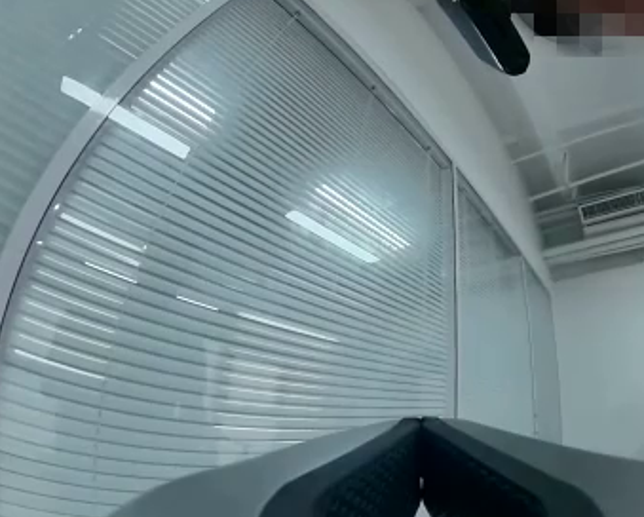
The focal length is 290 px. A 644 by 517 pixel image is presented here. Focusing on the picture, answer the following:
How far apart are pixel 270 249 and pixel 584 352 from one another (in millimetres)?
2986

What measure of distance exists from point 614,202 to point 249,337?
297.5 cm

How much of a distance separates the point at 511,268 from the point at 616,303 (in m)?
1.696

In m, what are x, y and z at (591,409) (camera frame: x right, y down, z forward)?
(2.321, 1.383, 1.588)

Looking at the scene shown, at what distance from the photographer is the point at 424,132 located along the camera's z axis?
1111mm

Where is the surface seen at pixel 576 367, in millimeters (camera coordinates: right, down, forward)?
(2336, 1043, 1863)

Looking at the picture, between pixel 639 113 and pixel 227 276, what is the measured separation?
2998 millimetres

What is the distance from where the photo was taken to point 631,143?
149.6 centimetres

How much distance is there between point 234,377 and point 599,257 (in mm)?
3500

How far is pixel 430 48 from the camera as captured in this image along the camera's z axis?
4.845ft

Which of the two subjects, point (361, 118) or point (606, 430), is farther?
point (606, 430)

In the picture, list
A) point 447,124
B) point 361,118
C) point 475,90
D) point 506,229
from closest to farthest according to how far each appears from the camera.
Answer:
point 361,118 → point 447,124 → point 506,229 → point 475,90

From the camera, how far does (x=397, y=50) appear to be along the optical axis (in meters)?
1.169

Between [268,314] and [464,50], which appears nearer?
[268,314]

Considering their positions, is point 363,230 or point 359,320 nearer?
point 359,320

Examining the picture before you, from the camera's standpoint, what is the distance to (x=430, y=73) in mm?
1360

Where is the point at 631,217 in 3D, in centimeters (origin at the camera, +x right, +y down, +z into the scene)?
(270.8, -46.5, 159.7)

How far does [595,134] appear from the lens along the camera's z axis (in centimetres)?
157.4

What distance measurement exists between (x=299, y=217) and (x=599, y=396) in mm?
2954

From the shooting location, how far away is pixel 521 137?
2.048 m

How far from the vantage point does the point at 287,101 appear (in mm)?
720

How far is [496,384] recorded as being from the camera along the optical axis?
1.033m

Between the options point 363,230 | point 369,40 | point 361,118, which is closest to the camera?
point 363,230
